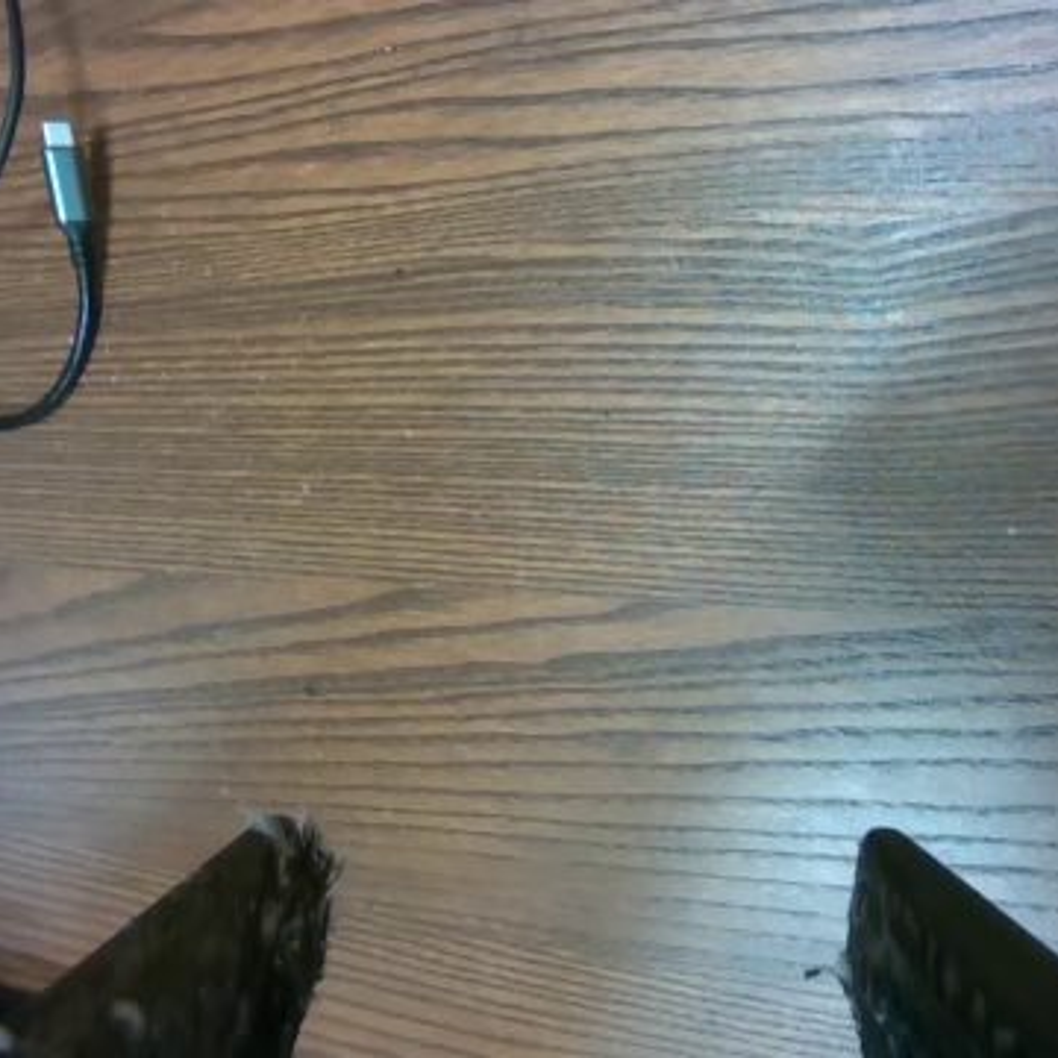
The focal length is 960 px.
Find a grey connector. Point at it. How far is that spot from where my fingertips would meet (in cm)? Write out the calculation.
Where the fingertips would meet: pixel (598, 875), depth ≈ 9.5 cm
Grey connector: pixel (69, 192), depth ≈ 28.4 cm
Ahead = object depth - fingertip depth = 28.4 - 9.5 = 18.9 cm
Right of the fingertips ≈ -15.9 cm
Down from the fingertips ≈ -13.5 cm
Distance = sqrt(ahead^2 + right^2 + down^2) = sqrt(18.9^2 + (-15.9)^2 + (-13.5)^2) = 28.1 cm
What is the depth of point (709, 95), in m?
0.21
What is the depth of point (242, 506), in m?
0.30
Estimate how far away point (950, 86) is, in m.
0.20
